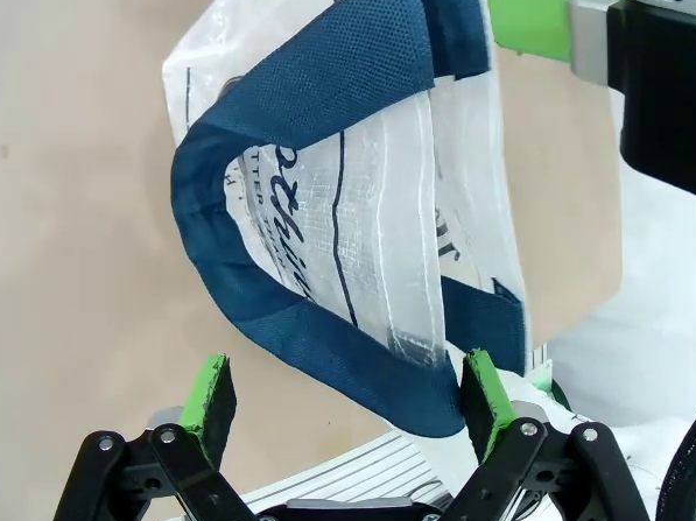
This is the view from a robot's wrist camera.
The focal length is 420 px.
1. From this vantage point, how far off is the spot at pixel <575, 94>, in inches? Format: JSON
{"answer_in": 20.9}
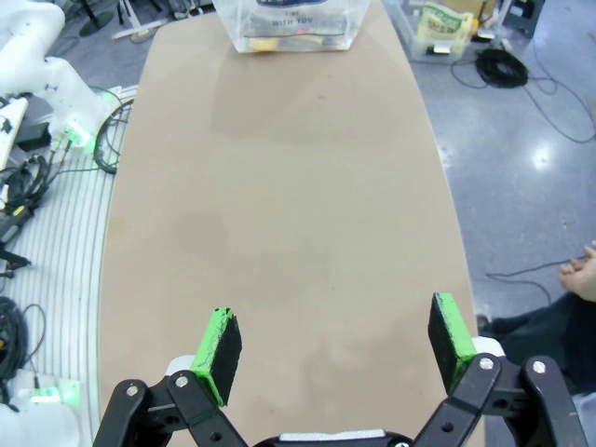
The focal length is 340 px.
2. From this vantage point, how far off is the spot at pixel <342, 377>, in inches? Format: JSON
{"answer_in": 17.5}
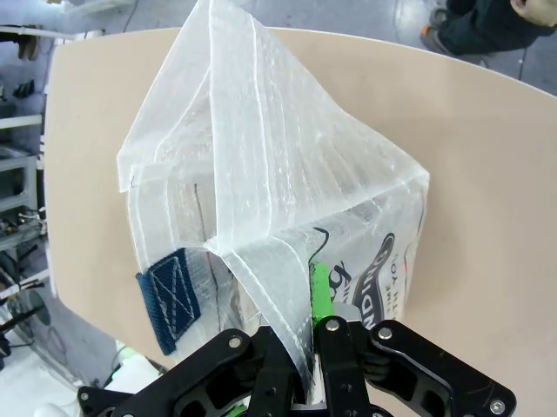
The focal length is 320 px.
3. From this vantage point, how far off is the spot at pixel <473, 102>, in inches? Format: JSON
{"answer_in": 11.8}
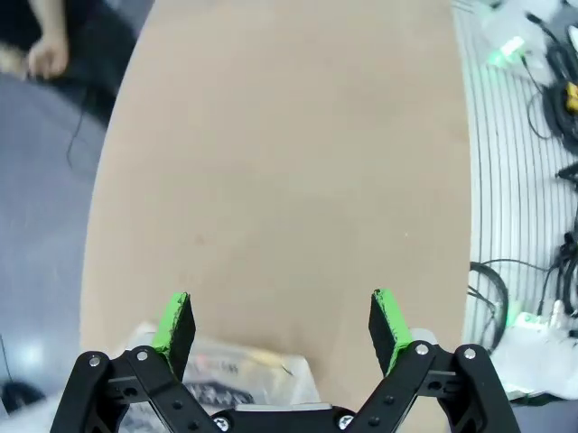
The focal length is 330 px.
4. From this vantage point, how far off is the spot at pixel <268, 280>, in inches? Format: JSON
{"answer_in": 17.4}
